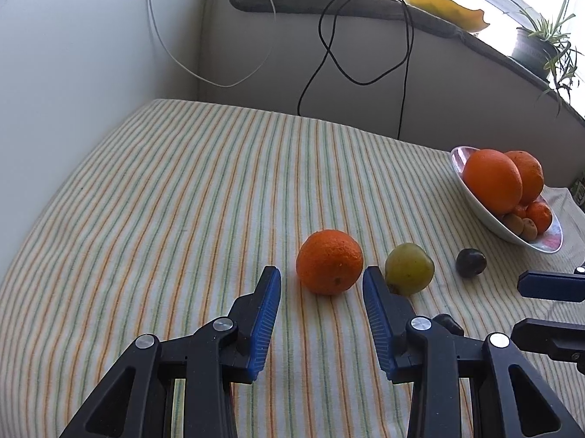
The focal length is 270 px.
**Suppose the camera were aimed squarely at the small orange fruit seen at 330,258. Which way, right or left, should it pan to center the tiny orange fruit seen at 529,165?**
Right

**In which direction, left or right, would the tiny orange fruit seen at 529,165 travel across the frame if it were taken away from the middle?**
Right

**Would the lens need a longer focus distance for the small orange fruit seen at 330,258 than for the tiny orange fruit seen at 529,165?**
No

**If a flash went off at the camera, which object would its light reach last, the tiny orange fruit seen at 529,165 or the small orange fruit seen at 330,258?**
The tiny orange fruit

